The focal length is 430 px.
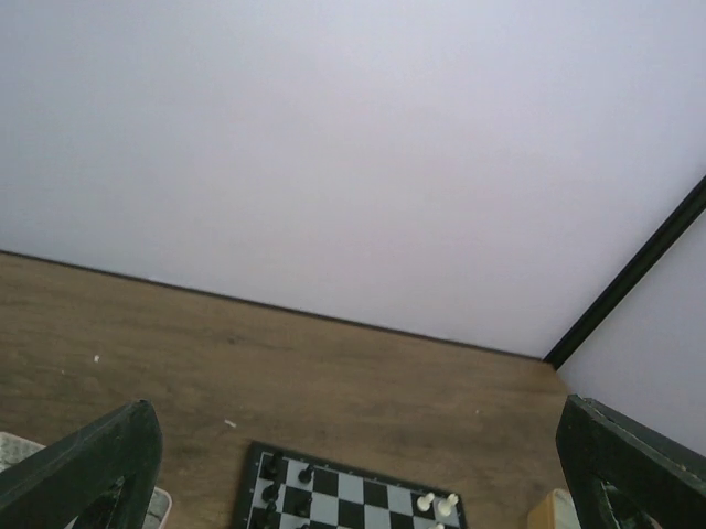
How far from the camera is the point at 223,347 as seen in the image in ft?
2.07

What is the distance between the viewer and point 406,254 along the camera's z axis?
78.1 centimetres

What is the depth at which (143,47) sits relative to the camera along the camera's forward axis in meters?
0.52

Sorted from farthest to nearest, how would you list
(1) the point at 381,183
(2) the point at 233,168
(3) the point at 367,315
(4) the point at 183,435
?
(3) the point at 367,315 → (1) the point at 381,183 → (2) the point at 233,168 → (4) the point at 183,435

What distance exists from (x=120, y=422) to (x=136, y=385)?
0.51 meters

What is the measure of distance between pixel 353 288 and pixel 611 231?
526mm

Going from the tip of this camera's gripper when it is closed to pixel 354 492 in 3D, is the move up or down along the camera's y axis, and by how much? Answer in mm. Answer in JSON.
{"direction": "down", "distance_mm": 230}

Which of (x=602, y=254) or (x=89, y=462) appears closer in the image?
(x=89, y=462)

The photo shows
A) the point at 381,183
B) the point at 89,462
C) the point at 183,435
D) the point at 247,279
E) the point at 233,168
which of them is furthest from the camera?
the point at 247,279

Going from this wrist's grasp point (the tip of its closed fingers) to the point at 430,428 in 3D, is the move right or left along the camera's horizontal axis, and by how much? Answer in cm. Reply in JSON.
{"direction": "right", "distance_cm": 11.3}

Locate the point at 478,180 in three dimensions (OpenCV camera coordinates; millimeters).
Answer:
(202, -147, 721)

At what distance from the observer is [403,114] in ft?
2.07

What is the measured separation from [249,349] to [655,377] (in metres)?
0.77

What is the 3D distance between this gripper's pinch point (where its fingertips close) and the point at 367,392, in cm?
60.5

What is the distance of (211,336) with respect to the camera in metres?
0.64

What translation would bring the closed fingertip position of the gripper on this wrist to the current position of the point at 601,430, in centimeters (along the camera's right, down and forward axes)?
(4.4, -0.5, -1.7)

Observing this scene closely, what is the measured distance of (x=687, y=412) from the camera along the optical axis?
0.77 m

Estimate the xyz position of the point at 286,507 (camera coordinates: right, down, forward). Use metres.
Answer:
(-0.076, 0.256, 0.459)

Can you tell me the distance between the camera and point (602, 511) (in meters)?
0.08

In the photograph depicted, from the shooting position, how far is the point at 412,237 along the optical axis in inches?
30.02

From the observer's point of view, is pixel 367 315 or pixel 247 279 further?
pixel 367 315

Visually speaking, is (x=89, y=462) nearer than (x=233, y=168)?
Yes

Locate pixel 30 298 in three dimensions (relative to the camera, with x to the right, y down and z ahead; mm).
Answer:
(-429, 39, 560)

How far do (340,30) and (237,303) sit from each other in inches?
17.38

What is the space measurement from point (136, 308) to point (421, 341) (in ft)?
1.69

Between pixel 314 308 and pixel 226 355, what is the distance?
224 mm

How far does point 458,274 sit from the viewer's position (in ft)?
2.74
